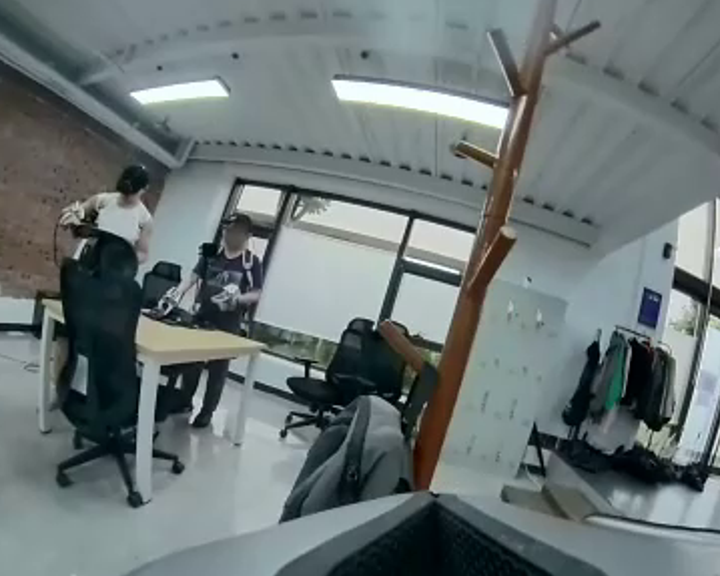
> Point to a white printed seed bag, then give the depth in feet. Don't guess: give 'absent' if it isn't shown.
absent
